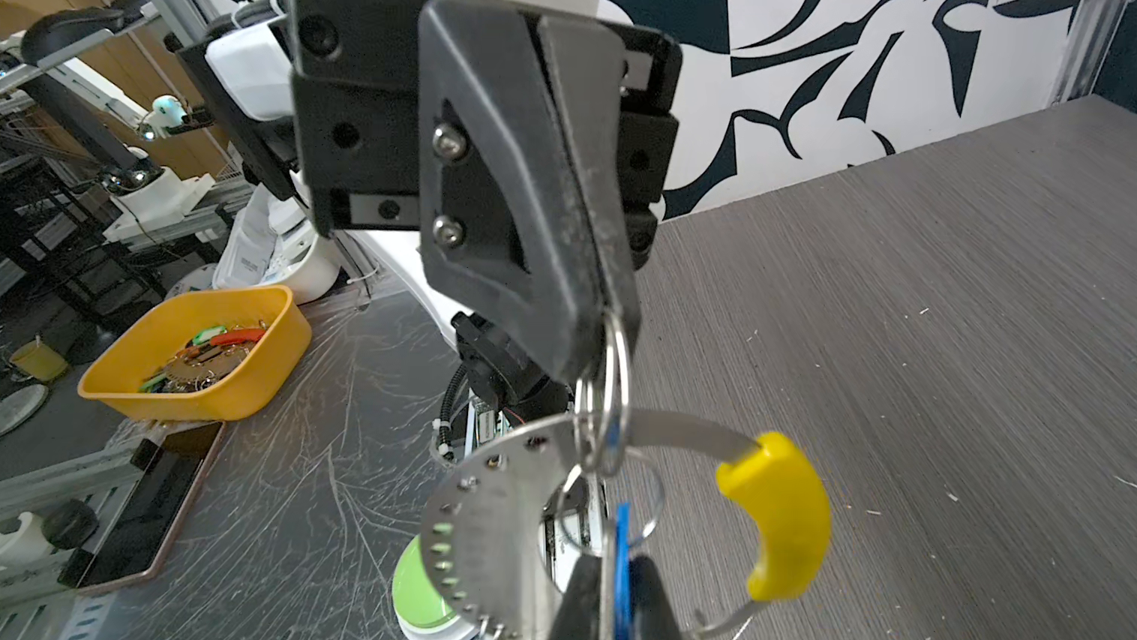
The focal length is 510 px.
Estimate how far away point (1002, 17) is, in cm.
64.6
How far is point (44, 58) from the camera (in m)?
0.524
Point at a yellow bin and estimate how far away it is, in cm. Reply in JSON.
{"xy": [181, 316], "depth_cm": 68.4}
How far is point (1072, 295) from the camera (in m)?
0.464
